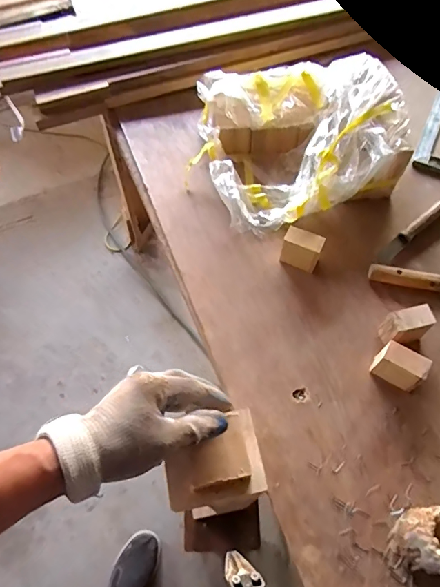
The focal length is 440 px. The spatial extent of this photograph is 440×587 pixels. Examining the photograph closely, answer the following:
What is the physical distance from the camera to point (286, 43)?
0.924 meters

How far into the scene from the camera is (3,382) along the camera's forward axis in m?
1.361

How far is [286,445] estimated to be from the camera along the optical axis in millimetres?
583

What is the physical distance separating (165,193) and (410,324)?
466 mm

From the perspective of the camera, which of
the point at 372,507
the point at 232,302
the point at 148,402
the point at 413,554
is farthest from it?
the point at 232,302

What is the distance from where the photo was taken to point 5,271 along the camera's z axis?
1.596m

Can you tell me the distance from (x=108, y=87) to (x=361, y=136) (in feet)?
1.645

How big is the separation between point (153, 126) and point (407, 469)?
744mm

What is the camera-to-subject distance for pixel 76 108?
2.875 feet

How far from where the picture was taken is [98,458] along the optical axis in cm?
35.5

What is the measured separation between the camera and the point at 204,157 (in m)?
0.779

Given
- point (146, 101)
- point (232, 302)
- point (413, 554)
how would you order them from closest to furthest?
point (413, 554)
point (232, 302)
point (146, 101)

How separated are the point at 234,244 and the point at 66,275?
100.3 cm

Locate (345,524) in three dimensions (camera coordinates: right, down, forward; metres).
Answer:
(0.155, 0.286, 0.543)

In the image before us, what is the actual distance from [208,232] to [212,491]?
43.9 cm

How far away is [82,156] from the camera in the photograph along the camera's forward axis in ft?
6.390

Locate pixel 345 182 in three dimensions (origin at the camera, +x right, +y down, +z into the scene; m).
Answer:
(0.203, -0.179, 0.706)

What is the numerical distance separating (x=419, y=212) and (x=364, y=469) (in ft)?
1.475

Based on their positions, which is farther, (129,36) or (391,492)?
(129,36)

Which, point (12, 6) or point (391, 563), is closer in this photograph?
point (391, 563)

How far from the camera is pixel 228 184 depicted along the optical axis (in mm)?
720

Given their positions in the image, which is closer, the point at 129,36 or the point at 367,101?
the point at 367,101

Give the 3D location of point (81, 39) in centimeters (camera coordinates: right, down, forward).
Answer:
(-28.5, -52.0, 89.8)
